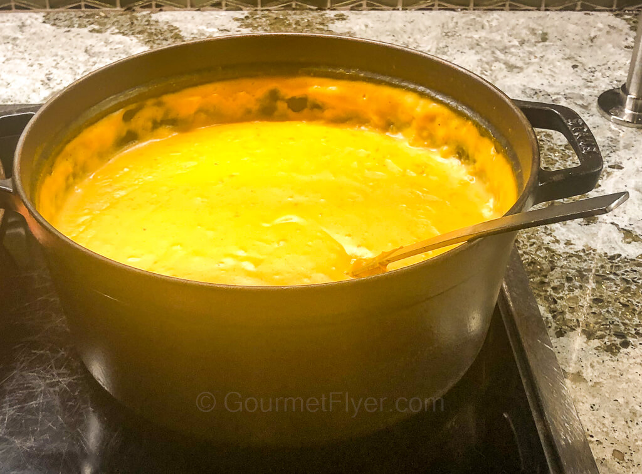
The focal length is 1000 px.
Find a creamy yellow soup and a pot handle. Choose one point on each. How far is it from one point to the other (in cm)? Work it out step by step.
Creamy yellow soup: pixel (273, 180), depth ~ 66.1 cm
Pot handle: pixel (578, 144), depth ~ 53.9 cm
Offset across the image ~ 17.2 cm
Depth offset = 66.1 - 53.9 = 12.2 cm
Total distance = sqrt(offset across the image**2 + depth offset**2) = sqrt(17.2**2 + 12.2**2) = 21.1 cm
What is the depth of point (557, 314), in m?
0.602
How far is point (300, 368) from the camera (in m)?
0.455
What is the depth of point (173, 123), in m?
0.694
